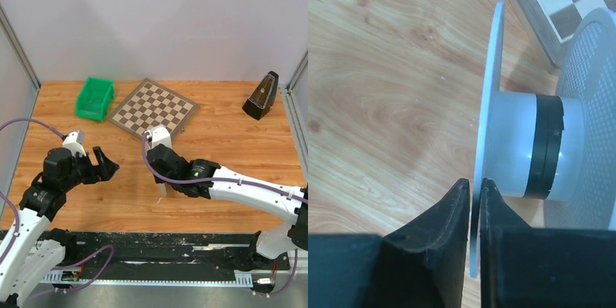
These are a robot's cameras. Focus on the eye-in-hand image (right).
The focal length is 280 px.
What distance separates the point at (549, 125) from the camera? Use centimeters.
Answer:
17 cm.
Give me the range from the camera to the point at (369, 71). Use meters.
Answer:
0.33 m.
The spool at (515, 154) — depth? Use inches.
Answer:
7 in.
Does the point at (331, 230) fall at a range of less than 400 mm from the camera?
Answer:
Yes.
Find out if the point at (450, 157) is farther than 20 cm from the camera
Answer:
Yes.
